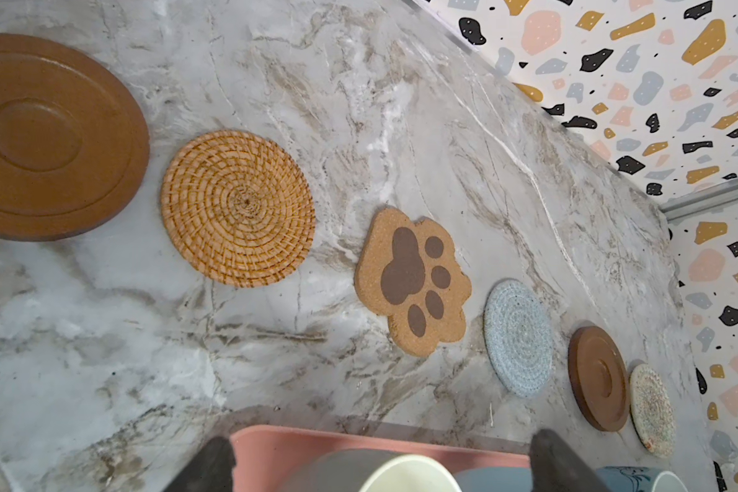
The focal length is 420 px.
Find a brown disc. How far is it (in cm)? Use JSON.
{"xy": [13, 126], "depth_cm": 22.3}
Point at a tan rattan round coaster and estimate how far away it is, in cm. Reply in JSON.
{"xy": [236, 201], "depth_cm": 28.7}
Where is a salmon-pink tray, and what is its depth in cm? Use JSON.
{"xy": [273, 452], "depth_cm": 25.6}
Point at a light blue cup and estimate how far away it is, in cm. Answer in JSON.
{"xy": [497, 488], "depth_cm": 28.6}
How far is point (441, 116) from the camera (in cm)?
46.1
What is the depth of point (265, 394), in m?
0.268
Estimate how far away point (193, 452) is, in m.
0.236
